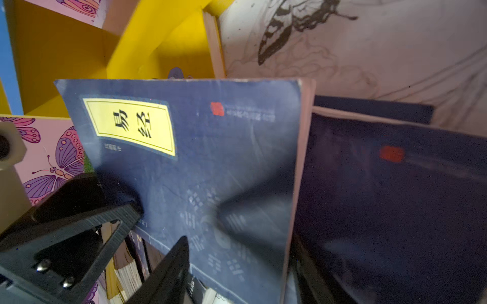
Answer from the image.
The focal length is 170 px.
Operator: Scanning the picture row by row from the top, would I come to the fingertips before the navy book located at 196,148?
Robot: No.
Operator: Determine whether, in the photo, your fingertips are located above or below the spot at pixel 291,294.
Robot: Above.
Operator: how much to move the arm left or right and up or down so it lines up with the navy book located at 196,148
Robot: Left 2.2 cm / up 4.5 cm.
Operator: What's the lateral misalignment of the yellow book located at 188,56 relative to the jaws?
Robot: Left 4.6 cm.
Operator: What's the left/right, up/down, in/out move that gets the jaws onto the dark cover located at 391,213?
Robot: Right 7.0 cm / up 2.8 cm / back 0.6 cm.
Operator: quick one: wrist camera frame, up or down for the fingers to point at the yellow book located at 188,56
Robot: Up.
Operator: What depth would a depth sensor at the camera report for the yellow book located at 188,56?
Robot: 16.4 cm.
